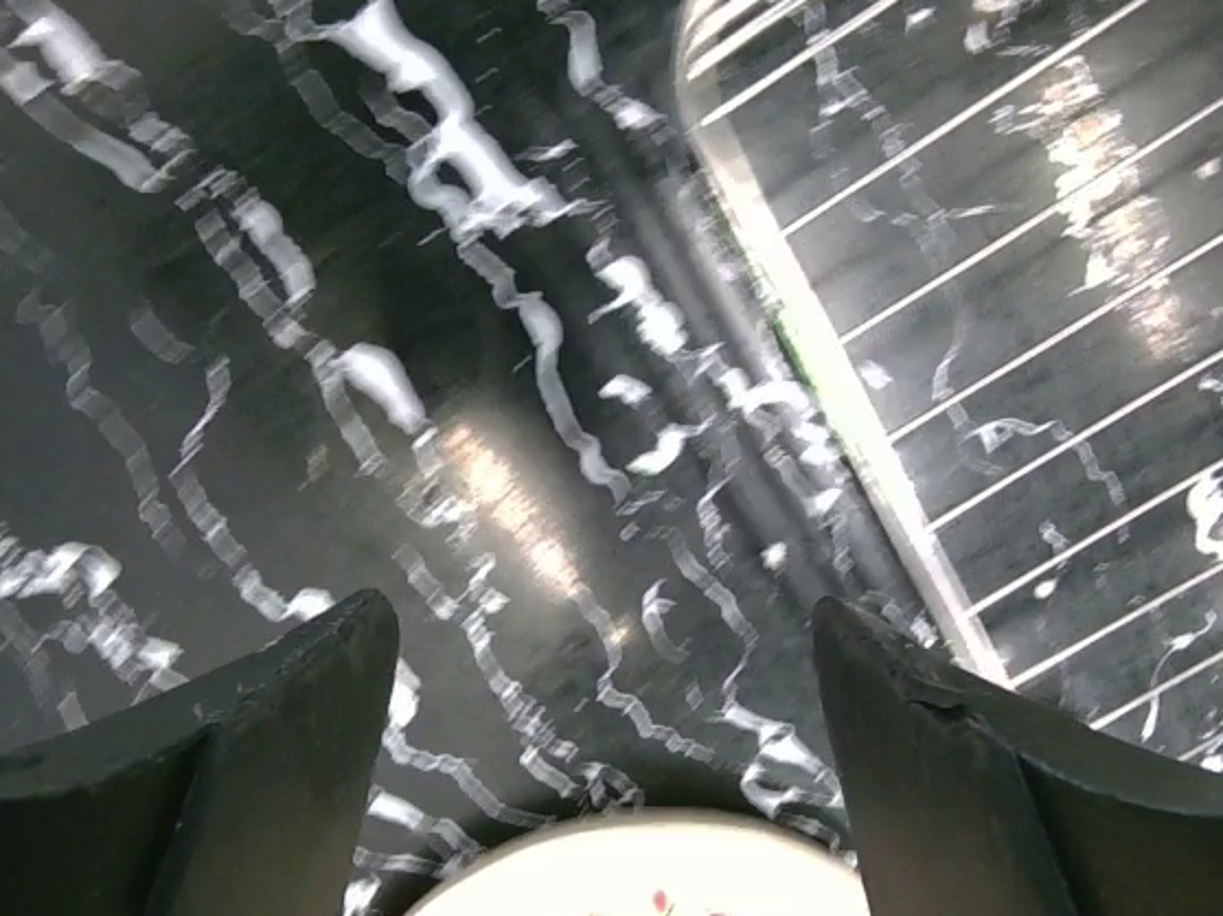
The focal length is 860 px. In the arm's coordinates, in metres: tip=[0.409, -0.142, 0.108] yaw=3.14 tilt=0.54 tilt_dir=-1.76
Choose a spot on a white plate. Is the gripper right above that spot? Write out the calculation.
White plate: pixel (652, 912)
Spot straight below the gripper: (575, 458)
Offset right in the picture ≈ 0.024 m
Offset up in the picture ≈ -0.163 m
Picture right, in the arm's axes = (cos(yaw), sin(yaw)) = (cos(3.14), sin(3.14)) = (-1.000, 0.002)
Picture up, in the arm's axes = (-sin(yaw), cos(yaw)) = (-0.002, -1.000)
Move = offset right · picture right + offset up · picture up = 0.024 · (-1.000, 0.002) + (-0.163) · (-0.002, -1.000) = (-0.024, 0.163) m
New position = tip + move = (0.409, -0.142) + (-0.024, 0.163) = (0.385, 0.021) m
Distance to move = √((-0.024)² + 0.163²) = 0.165 m
Lined up (within 0.02 m)? 0.165 ≥ 0.02, so no
